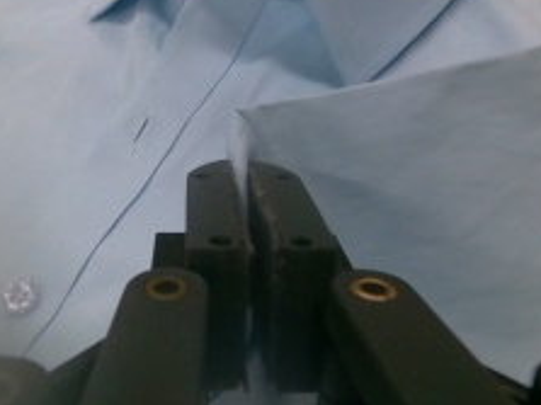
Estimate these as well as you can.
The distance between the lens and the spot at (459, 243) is 13.1 cm.
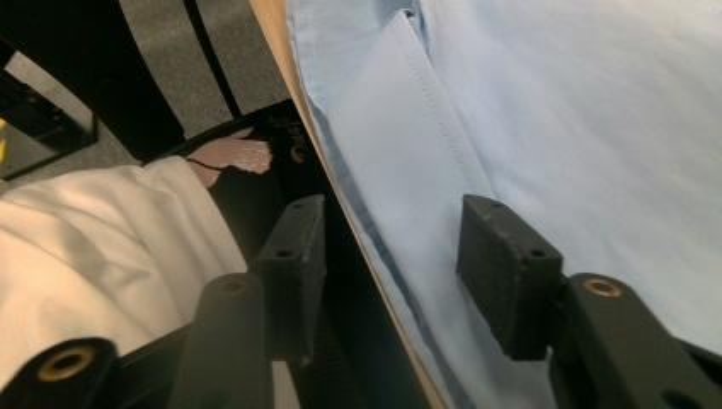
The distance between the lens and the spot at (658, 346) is 5.6 cm.
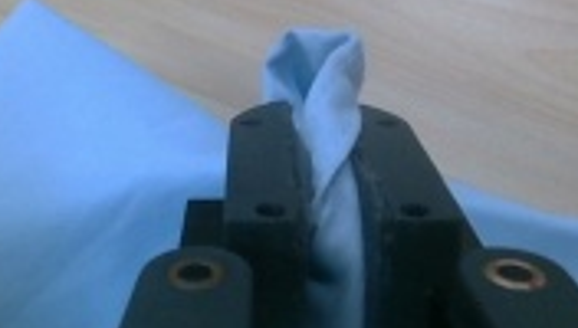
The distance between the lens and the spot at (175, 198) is 13.5 cm.
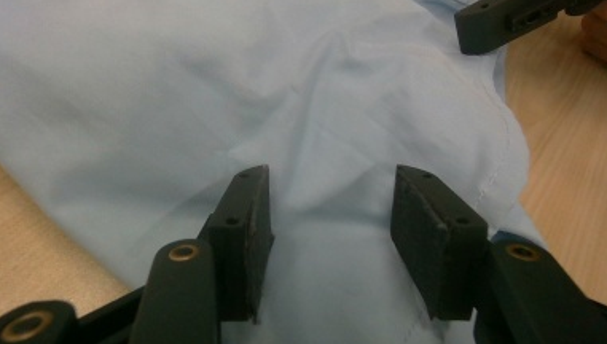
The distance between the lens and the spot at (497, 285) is 6.2 cm.
